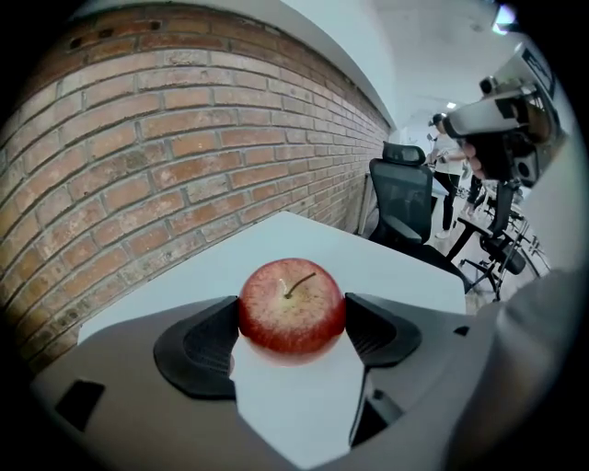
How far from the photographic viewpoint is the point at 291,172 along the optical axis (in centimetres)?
50.4

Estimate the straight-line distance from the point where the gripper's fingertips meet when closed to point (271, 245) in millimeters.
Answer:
260

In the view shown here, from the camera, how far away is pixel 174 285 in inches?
9.75

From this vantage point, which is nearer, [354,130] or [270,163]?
[270,163]

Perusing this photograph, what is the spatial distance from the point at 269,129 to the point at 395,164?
2.786 feet

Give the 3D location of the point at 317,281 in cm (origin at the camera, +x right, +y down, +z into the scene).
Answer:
(1.4, 2.8, 7.6)

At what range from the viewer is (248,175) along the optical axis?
382 millimetres

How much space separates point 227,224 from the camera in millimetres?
382

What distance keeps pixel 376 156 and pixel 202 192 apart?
6.240ft

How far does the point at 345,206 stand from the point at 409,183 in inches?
19.32

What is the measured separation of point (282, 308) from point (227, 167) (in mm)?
377

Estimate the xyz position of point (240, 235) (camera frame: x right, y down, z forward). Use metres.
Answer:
(-0.161, 0.007, 0.407)

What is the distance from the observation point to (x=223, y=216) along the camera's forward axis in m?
0.364

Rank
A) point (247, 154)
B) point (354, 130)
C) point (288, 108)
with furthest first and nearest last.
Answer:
point (354, 130) > point (288, 108) > point (247, 154)

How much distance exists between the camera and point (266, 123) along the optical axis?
35.6 cm

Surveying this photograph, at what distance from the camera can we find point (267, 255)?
33.0 centimetres

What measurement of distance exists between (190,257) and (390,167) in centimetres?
110.2

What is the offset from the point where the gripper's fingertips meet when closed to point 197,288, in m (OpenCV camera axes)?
(-0.212, 0.065, 0.139)

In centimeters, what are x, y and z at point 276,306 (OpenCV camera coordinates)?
(-0.8, 3.7, 6.4)

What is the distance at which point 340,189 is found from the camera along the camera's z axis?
34.23 inches

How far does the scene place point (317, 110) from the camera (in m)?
0.488

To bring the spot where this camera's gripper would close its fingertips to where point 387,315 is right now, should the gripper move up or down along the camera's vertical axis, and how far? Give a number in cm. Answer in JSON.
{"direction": "up", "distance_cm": 1.6}

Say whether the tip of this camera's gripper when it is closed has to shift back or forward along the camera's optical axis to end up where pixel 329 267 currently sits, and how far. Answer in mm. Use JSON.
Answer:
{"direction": "forward", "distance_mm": 175}

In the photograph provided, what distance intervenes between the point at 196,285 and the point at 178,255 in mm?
110

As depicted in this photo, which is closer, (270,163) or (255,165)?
(255,165)

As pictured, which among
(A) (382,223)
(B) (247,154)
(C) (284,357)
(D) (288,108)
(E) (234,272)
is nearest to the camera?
(C) (284,357)

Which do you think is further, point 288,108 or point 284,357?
point 288,108
